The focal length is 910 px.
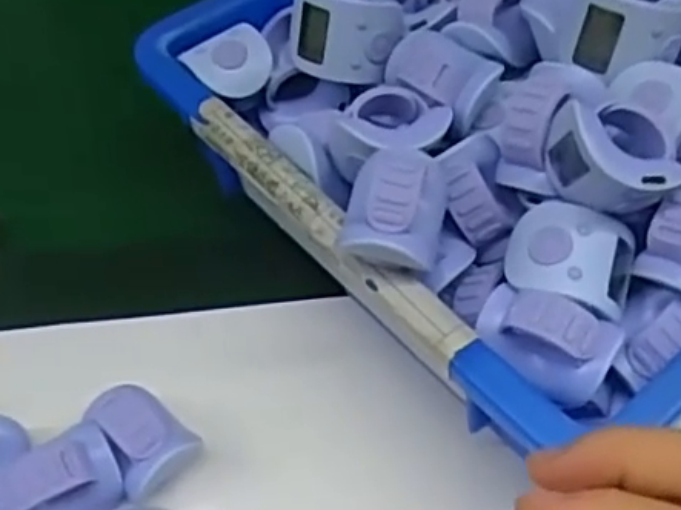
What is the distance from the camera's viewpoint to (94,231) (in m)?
1.53

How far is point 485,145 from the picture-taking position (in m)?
0.30

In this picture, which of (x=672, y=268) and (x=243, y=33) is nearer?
(x=672, y=268)

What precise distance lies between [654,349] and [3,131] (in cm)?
136.9

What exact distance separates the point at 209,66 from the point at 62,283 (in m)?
1.25

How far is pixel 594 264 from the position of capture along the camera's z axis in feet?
0.89

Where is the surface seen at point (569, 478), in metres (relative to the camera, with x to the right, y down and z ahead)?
(0.057, 0.055, 0.221)

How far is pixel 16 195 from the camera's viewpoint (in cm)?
149.2

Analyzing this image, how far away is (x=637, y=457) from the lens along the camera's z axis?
8.47 inches

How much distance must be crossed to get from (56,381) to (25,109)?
3.659 feet

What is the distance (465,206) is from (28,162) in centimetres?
131.6

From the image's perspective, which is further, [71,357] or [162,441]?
[71,357]

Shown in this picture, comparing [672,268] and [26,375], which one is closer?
[672,268]

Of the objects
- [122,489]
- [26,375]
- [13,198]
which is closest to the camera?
[122,489]

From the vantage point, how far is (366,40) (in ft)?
1.09

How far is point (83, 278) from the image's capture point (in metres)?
1.53

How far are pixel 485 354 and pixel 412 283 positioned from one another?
32 millimetres

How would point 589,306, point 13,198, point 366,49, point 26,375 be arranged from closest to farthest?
point 589,306 < point 366,49 < point 26,375 < point 13,198

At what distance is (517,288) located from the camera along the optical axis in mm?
278

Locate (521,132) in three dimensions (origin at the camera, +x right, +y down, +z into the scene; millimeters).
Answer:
(57, -38, 283)

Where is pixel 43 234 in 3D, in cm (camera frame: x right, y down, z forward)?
(-48.8, -3.4, 151.0)

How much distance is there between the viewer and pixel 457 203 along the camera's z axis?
0.30 m

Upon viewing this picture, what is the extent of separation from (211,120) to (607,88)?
0.14 metres
